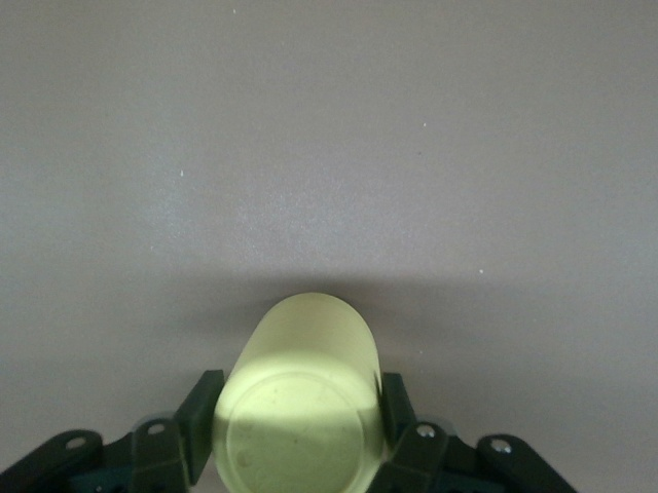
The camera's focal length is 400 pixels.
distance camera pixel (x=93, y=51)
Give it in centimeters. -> 21.2 centimeters
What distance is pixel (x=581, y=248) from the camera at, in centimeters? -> 20.6 centimeters
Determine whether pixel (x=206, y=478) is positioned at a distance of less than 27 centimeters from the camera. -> yep
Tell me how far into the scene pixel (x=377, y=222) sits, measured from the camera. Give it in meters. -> 0.208 meters
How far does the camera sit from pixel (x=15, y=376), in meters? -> 0.207 meters
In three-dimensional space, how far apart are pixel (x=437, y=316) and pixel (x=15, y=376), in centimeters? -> 22.3 centimeters
